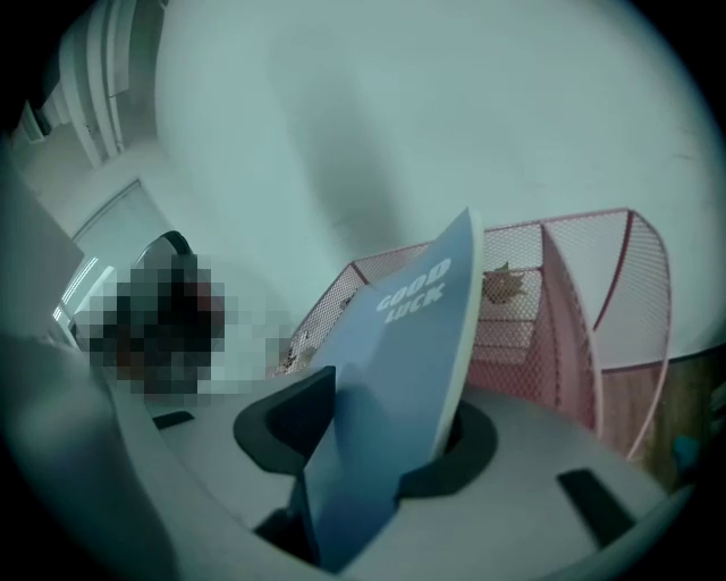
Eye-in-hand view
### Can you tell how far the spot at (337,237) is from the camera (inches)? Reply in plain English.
The distance from the camera to the spot at (337,237) is 20.0 inches.

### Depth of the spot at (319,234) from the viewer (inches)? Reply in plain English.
The spot at (319,234) lies at roughly 20.9 inches from the camera.

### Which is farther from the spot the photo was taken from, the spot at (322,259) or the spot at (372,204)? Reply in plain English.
Of the spot at (322,259) and the spot at (372,204), the more distant from the viewpoint is the spot at (322,259).

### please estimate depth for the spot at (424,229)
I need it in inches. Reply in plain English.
The image puts the spot at (424,229) at a depth of 14.8 inches.

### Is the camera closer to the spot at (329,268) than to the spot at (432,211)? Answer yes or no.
No

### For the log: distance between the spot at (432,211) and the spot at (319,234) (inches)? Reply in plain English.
Going straight from the spot at (432,211) to the spot at (319,234) covers 13.8 inches.

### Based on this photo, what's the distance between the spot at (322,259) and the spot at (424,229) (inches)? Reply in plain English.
The estimated distance from the spot at (424,229) to the spot at (322,259) is 14.5 inches.

